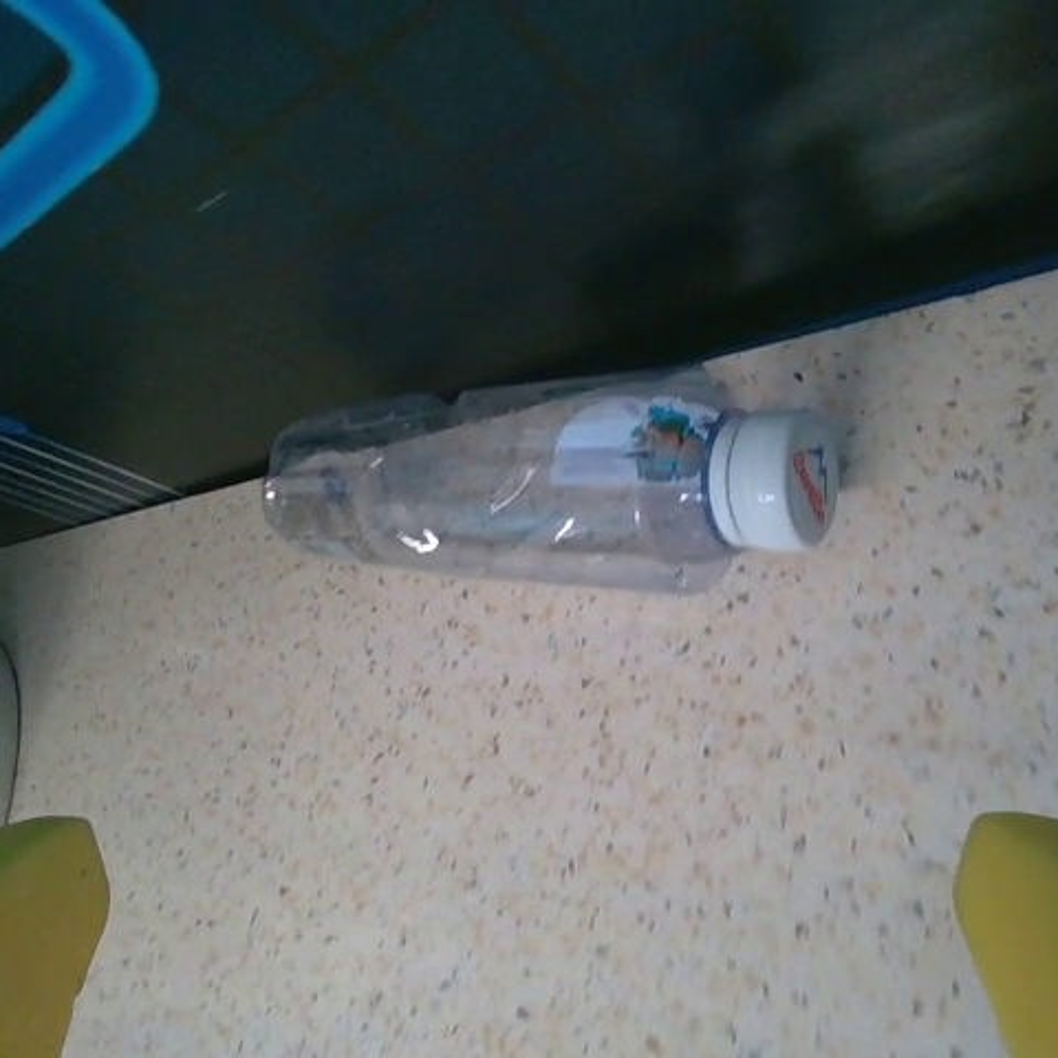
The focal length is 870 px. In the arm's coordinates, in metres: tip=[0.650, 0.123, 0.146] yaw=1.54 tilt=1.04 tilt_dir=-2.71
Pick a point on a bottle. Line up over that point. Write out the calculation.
Bottle: pixel (631, 479)
Where the gripper would land: (884, 888)
Error right in the image: about -0.027 m
Error up in the image: about 0.087 m
Image right, in the arm's axes = (cos(yaw), sin(yaw)) = (cos(1.54), sin(1.54)) = (0.031, 1.000)
Image up, in the arm's axes = (-sin(yaw), cos(yaw)) = (-1.000, 0.031)
Move = error right * image right + error up * image up = -0.027 * (0.031, 1.000) + 0.087 * (-1.000, 0.031) = (-0.088, -0.024) m
Goal = tip + move = (0.650, 0.123) + (-0.088, -0.024) = (0.562, 0.099) m
Length of the move = sqrt((-0.088)^2 + (-0.024)^2) = 0.091 m
Lined up already (within 0.02 m)? 0.091 >= 0.02, so no
